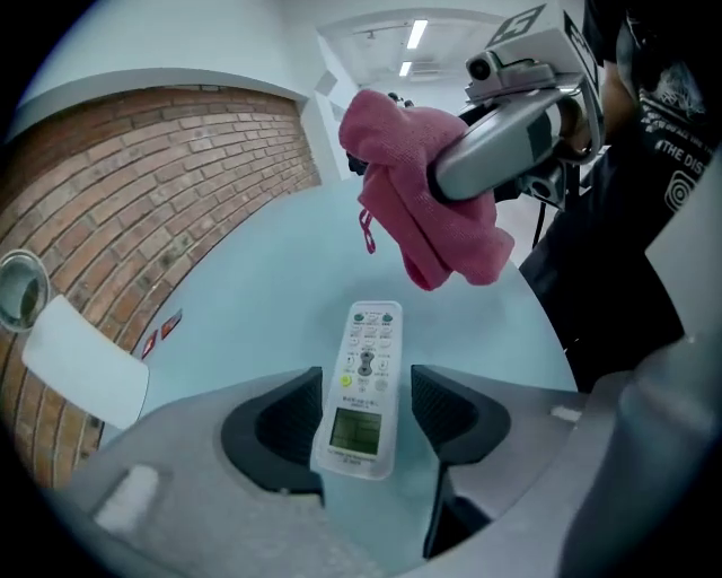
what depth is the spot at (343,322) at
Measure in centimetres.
17.0 centimeters
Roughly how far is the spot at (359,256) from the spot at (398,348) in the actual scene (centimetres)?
15.3 centimeters
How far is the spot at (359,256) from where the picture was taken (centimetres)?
24.4 centimeters
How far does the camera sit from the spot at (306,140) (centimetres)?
120.9 centimeters
